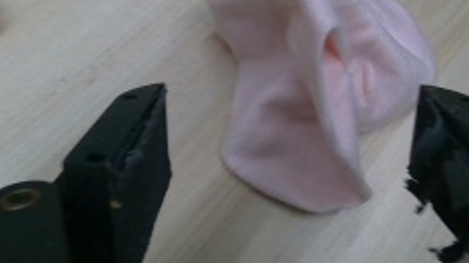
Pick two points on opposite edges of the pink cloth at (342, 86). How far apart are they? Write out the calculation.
True span ≈ 8.5 cm
Endpoints: (235, 96), (431, 78)
Span in the image = √((431 - 235)² + (96 - 78)²) = 197 px
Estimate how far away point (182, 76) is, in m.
0.172
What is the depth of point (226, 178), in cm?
16.1
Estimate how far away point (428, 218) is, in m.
0.171
